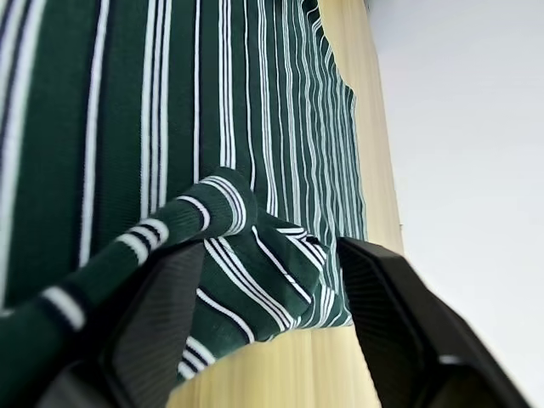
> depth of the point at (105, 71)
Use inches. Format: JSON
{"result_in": 3.6}
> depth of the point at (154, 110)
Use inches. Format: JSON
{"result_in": 4.1}
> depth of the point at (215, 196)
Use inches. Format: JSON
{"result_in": 4.3}
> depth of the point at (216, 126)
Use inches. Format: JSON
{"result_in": 5.3}
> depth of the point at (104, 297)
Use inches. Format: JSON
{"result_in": 2.5}
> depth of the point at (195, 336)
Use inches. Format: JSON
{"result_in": 3.9}
